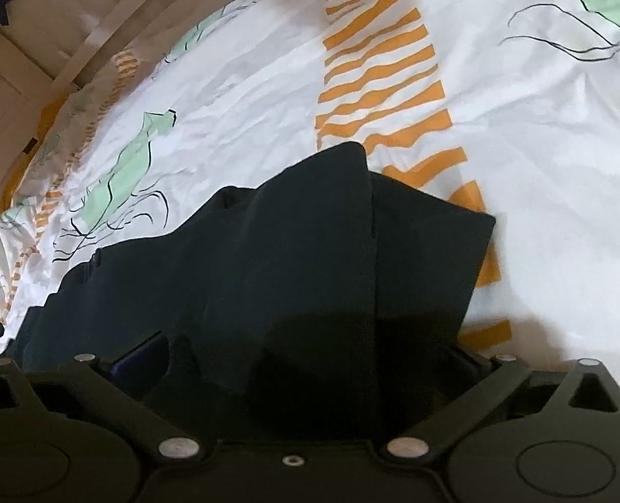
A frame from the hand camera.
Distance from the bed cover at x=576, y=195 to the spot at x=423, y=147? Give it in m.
0.082
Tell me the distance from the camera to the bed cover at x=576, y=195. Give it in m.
0.109
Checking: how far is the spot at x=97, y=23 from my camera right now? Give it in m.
1.023
